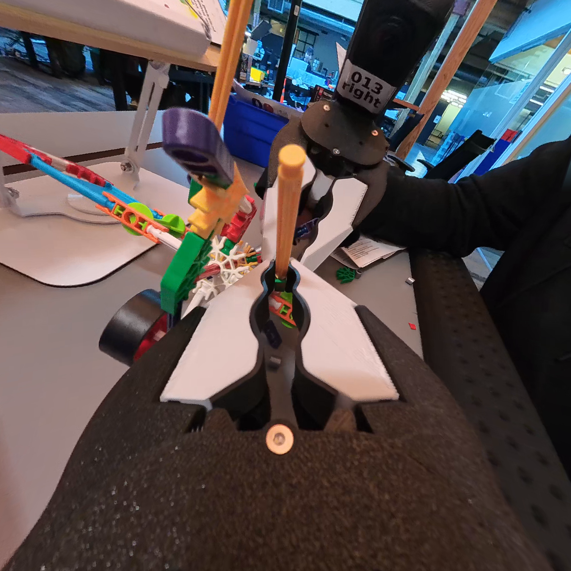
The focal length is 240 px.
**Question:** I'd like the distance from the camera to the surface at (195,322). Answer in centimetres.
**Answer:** Approx. 8.7 centimetres

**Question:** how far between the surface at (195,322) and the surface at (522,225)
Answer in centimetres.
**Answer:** Approx. 45.8 centimetres

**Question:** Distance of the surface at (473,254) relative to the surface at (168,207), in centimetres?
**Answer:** Approx. 344.2 centimetres

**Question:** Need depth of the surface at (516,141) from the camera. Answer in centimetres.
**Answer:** Approx. 311.6 centimetres

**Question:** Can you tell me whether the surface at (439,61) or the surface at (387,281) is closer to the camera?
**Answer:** The surface at (387,281)

